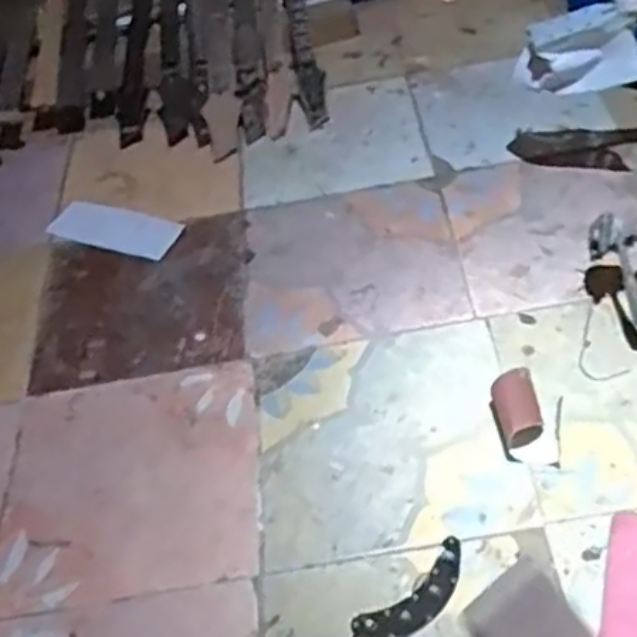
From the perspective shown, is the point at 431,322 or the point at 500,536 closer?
the point at 500,536

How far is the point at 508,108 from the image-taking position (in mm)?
1788

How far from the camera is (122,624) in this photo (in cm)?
119.4

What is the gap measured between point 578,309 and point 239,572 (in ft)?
2.241

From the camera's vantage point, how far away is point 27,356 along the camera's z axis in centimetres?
155.4

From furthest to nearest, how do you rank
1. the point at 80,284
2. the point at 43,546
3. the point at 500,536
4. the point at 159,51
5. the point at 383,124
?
the point at 159,51
the point at 383,124
the point at 80,284
the point at 43,546
the point at 500,536

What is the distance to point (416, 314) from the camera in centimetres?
148.1

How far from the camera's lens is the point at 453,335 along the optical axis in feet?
4.656

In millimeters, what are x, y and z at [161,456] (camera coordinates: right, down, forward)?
(-243, 213, 1357)

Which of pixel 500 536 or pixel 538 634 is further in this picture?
pixel 500 536

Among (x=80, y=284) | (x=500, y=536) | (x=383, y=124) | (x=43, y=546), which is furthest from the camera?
(x=383, y=124)

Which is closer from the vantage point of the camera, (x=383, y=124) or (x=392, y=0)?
(x=383, y=124)

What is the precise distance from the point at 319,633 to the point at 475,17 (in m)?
1.492

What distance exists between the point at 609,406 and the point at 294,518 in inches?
19.95

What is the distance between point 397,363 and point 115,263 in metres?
0.627

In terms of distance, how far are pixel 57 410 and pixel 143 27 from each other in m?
1.085

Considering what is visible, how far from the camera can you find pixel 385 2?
2070 mm

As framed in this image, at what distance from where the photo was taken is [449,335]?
4.667 ft

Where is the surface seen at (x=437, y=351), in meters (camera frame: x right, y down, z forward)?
(0.197, 0.053, 1.402)

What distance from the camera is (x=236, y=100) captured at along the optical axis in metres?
1.909

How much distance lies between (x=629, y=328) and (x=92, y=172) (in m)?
1.150

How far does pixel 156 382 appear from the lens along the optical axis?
146.3 cm

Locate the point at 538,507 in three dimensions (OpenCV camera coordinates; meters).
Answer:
(0.312, 0.267, 1.204)
